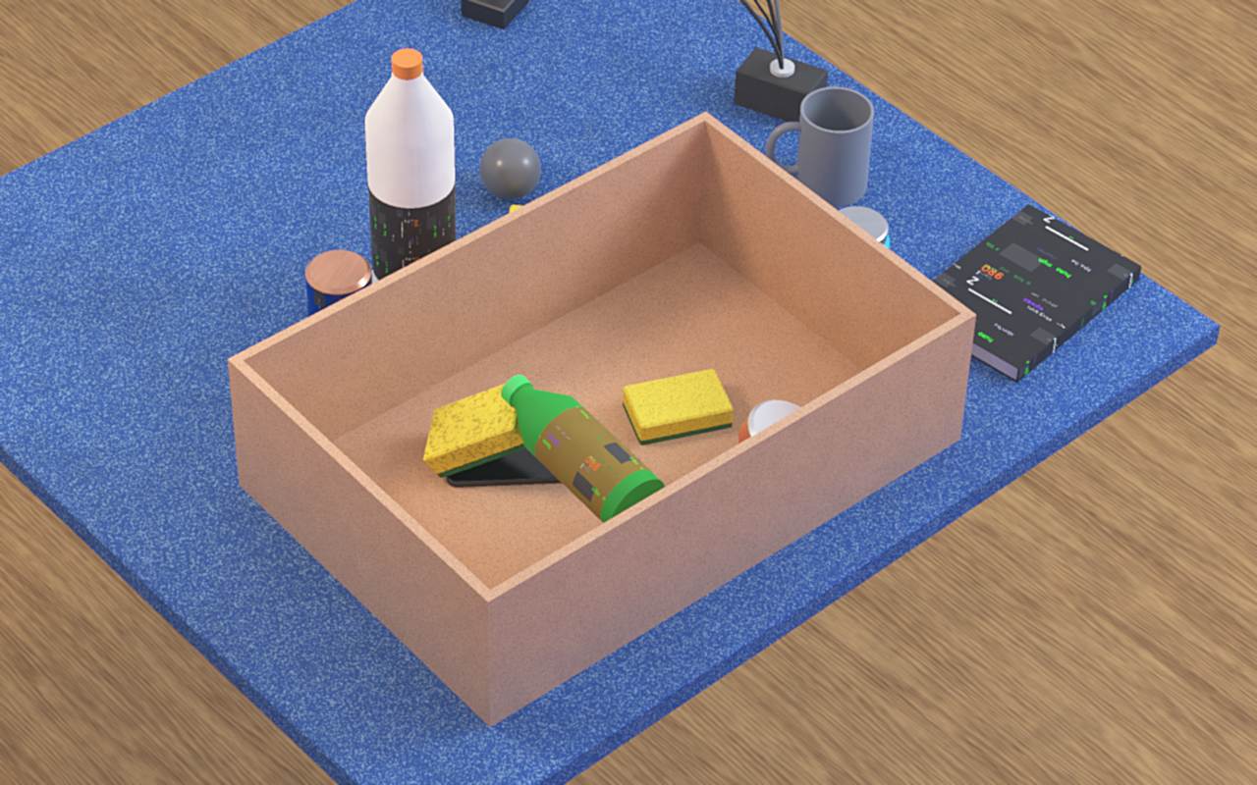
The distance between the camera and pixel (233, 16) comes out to 5.23m.
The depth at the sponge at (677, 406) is 3.20m.
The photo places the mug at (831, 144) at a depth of 3.42m.
